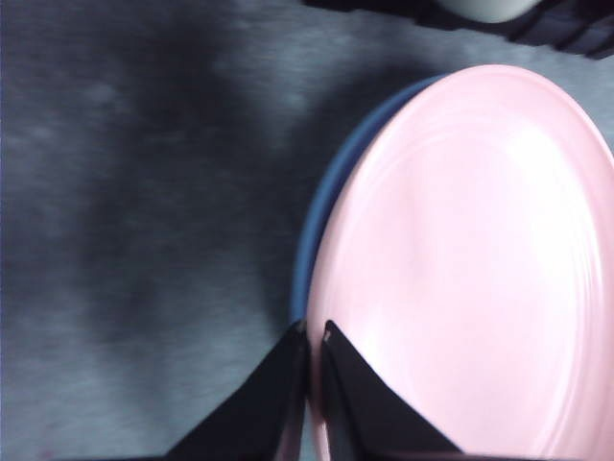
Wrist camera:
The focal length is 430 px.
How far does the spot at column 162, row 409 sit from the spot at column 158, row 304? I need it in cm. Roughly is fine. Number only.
4
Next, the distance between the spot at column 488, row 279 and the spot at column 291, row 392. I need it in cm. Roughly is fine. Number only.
12
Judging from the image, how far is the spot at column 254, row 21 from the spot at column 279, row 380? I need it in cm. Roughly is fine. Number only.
14
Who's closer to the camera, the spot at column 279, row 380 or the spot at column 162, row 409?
spot at column 279, row 380
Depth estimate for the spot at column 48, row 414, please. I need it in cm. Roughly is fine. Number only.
14
